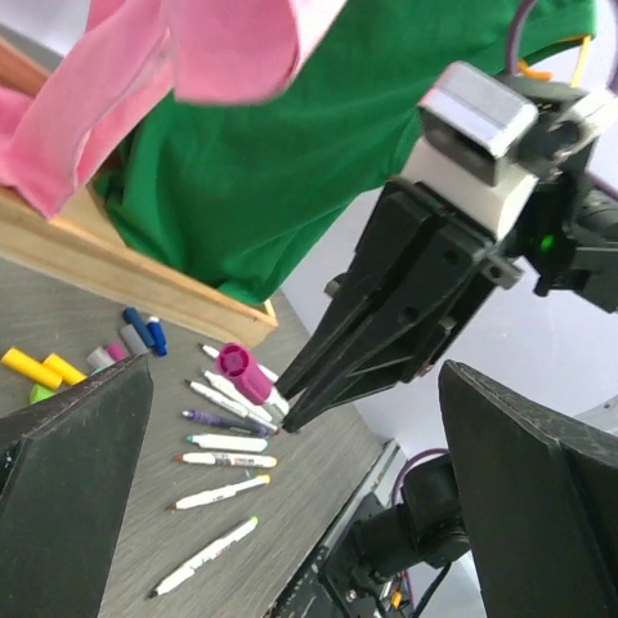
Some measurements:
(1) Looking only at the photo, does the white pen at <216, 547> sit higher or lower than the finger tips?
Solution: Lower.
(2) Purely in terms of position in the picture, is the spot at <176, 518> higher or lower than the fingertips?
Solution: Lower.
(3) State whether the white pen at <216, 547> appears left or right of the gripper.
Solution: Left.
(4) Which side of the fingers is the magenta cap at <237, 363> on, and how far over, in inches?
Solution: Left 0.8 inches.
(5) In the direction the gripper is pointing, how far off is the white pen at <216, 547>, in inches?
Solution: 0.9 inches.
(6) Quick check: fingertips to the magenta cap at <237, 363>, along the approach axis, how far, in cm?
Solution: 1.2 centimeters.
